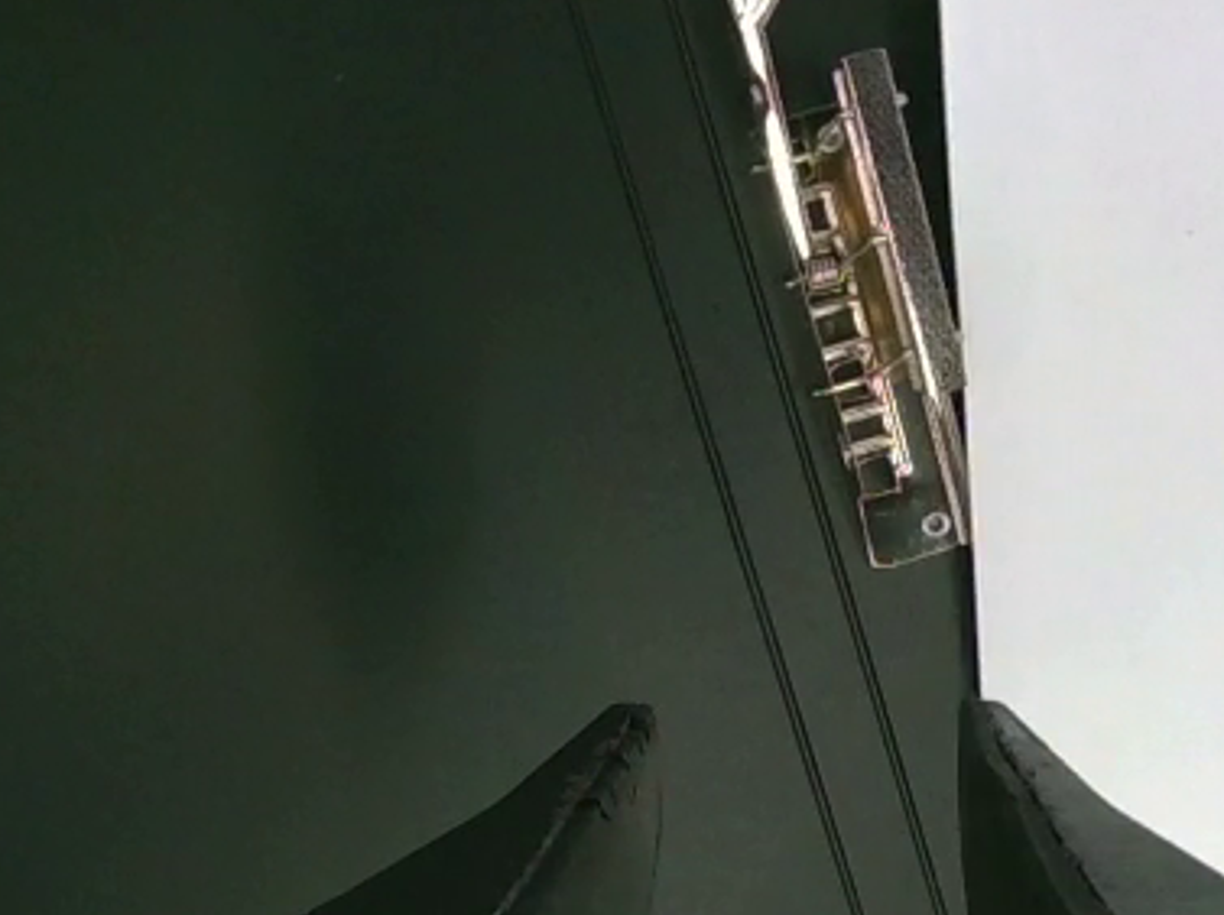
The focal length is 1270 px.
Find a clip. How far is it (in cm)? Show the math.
Pixel: (878, 313)
Edges: (794, 257), (926, 224)
Size in the image = √((926 − 794)² + (257 − 224)²) = 136 px
True size ≈ 2.9 cm
Distance = focal length × true size ÷ size in the image = 1270 × 2.9 ÷ 136 = 27.1 cm
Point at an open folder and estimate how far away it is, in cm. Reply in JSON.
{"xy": [167, 374], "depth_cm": 24.4}
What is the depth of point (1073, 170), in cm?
28.2
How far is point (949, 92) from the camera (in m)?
0.27
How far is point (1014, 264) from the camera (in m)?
0.28
